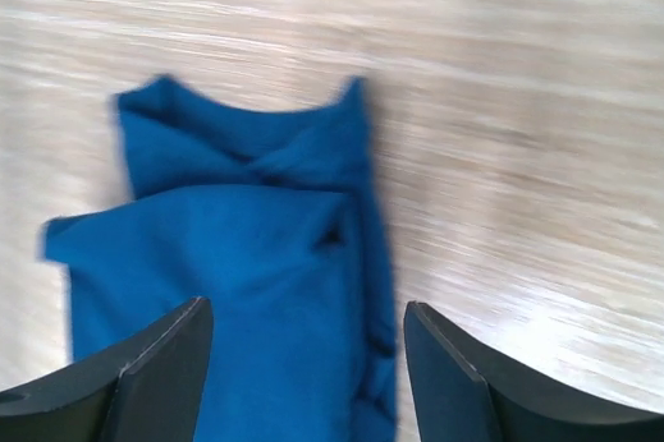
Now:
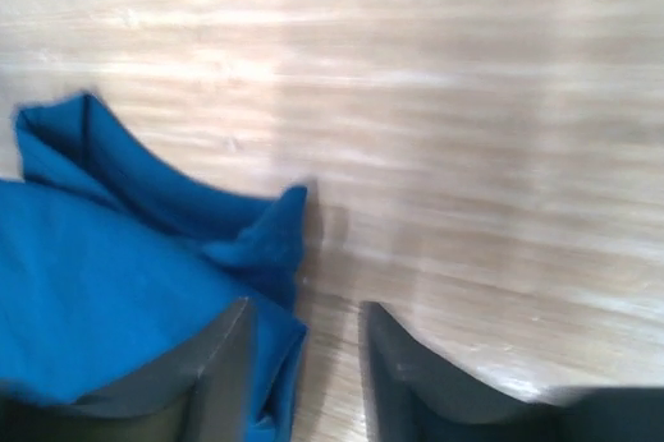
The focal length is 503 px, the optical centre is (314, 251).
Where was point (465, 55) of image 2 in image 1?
out of view
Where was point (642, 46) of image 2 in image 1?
out of view
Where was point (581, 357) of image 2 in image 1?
out of view
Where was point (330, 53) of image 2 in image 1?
out of view
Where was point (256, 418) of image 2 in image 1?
moved
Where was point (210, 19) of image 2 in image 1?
out of view
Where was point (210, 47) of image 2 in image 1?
out of view
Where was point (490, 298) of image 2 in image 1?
out of view
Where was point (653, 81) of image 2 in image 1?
out of view
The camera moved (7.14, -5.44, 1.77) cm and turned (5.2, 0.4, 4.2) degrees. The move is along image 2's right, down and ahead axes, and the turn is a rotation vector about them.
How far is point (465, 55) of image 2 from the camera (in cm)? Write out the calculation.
In image 1: out of view, so can't triangulate
Depth by eye: about 16.0 cm
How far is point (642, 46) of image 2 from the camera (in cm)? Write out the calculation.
In image 1: out of view, so can't triangulate
Depth by eye: about 13.7 cm
